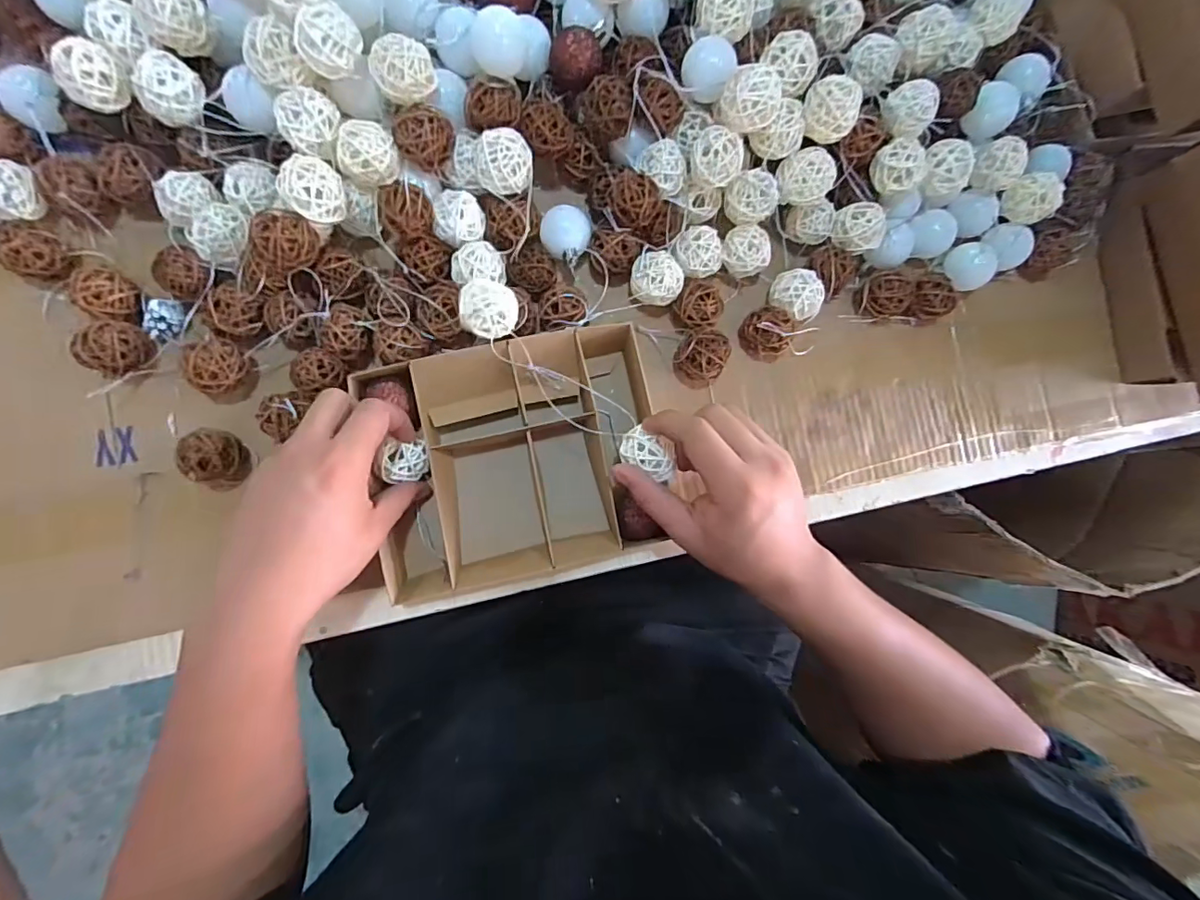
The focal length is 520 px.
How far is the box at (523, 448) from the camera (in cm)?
39.0
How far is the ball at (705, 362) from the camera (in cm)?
41.2
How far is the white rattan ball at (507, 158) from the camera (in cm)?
37.0
